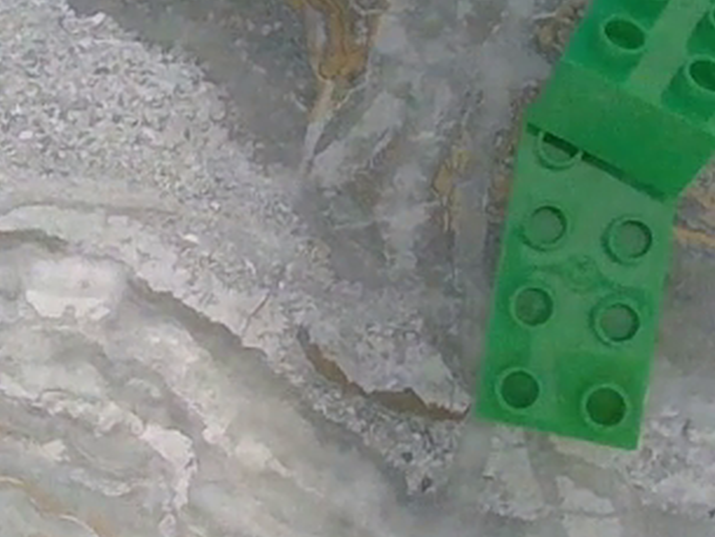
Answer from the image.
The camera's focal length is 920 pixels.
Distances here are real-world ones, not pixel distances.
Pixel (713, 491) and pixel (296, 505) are 8.8 centimetres apart.
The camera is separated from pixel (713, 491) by 19.8 centimetres.
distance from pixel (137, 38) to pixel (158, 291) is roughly 6.0 centimetres
